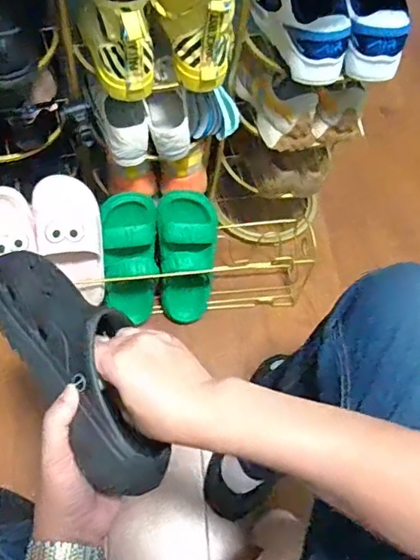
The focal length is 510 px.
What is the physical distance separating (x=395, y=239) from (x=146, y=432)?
0.971m

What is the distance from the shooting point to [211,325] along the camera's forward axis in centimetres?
104.5

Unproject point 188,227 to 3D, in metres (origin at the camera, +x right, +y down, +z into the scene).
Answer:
(-0.040, -0.096, 0.916)

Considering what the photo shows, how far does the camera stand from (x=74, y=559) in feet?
1.370

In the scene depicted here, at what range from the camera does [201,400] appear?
42.7 cm

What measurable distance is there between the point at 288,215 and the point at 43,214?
21.54 inches

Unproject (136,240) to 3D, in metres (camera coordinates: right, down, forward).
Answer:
(-0.132, -0.071, 0.894)

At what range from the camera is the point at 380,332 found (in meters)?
0.583

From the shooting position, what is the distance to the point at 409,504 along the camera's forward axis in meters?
0.357

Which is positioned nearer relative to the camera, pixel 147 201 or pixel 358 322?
pixel 358 322

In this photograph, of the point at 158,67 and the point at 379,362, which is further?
the point at 158,67

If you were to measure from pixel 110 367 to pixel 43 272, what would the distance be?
133 mm

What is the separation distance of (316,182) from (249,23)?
0.326 metres

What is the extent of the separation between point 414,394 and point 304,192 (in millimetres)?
521

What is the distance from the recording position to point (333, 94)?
82.9 centimetres

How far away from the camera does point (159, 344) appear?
452mm

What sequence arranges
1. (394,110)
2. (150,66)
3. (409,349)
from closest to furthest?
(409,349) → (150,66) → (394,110)

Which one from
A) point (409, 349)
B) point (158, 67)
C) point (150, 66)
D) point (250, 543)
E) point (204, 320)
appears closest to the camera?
point (409, 349)

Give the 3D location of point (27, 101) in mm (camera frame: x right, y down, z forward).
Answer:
(-295, -288, 778)

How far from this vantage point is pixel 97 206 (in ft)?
2.843

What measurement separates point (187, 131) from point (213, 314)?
0.397 meters

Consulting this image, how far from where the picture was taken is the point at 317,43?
0.688 m

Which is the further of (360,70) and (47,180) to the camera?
(47,180)
